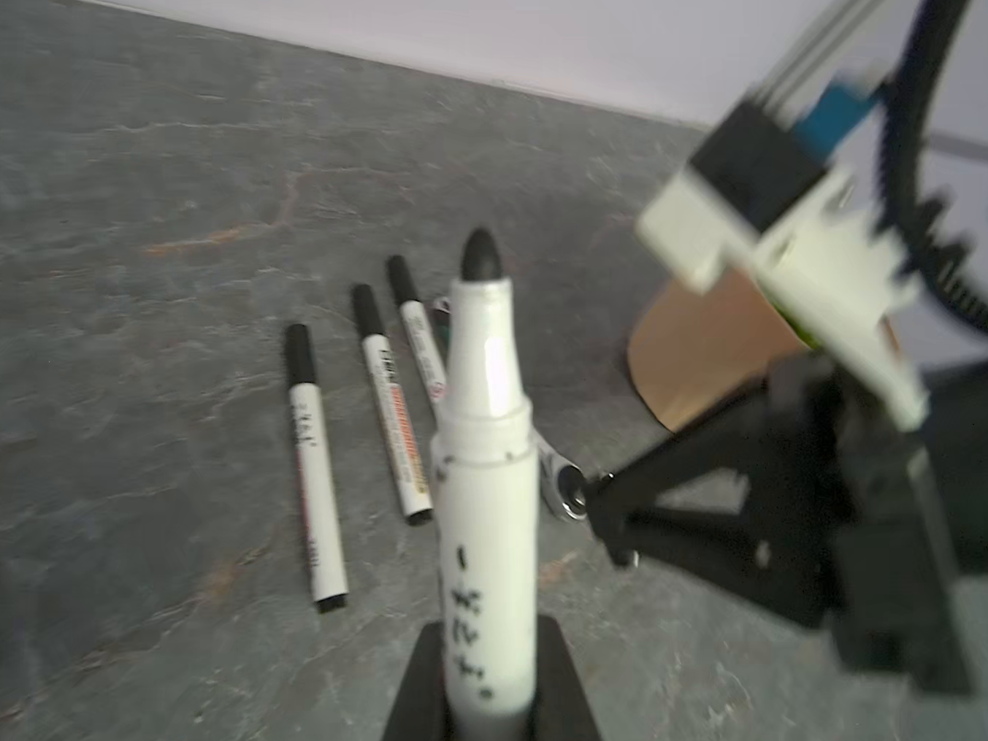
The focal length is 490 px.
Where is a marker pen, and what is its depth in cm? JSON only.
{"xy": [398, 434], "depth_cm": 26.6}
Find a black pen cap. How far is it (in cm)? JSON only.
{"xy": [296, 336], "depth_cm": 26.9}
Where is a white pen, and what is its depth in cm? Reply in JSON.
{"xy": [495, 623], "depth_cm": 6.0}
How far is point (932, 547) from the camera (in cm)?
11.1
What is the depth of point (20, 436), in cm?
20.5
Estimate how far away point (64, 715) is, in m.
0.175
